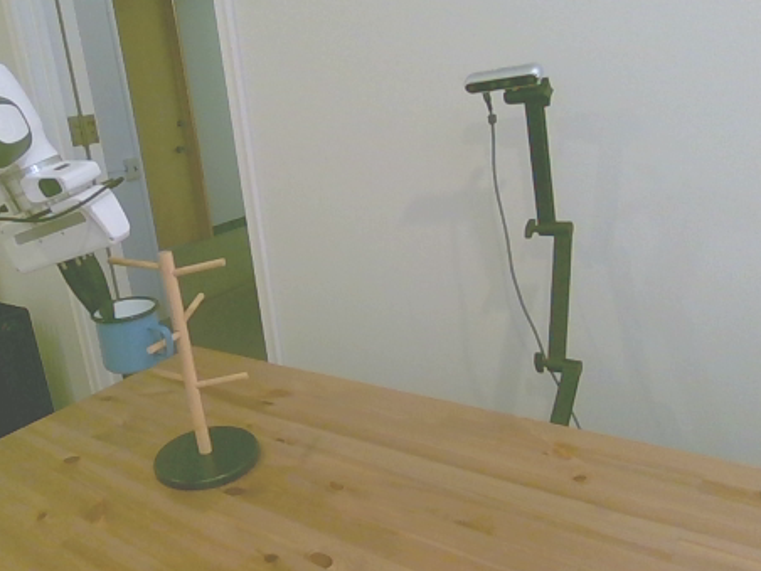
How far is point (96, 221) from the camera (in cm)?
80.2
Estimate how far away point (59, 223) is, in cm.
83.9
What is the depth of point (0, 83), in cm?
78.5
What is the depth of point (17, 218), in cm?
86.4
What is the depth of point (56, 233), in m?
0.846
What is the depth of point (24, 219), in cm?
85.9
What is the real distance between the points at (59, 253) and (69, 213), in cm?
6.5
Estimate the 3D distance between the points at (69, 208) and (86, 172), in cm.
4.8
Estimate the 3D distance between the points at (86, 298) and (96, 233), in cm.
11.5
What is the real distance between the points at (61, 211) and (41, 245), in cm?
7.3
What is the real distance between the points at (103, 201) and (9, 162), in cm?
11.5
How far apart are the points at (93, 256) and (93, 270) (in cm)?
1.8
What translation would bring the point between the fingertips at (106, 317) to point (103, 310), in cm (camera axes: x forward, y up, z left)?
-1.6, 1.0, 0.0
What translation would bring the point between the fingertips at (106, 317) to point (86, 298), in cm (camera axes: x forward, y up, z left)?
-1.7, 2.6, 2.2
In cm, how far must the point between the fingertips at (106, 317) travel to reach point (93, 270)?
7.1
